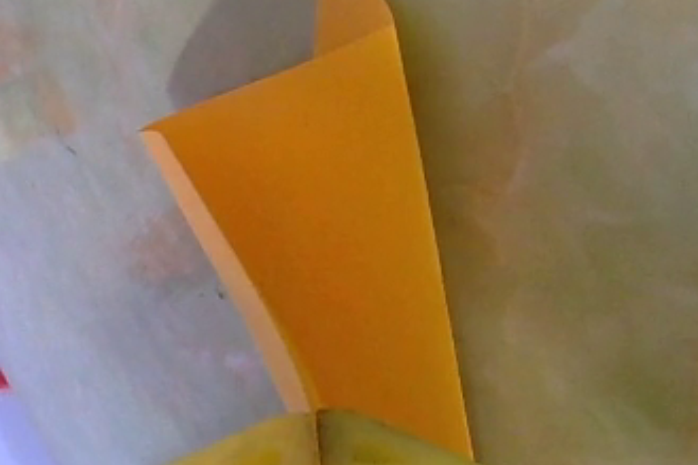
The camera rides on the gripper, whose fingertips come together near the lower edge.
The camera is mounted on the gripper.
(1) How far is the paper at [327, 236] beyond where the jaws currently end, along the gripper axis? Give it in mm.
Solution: 16 mm.
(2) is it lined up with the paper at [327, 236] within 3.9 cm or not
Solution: yes
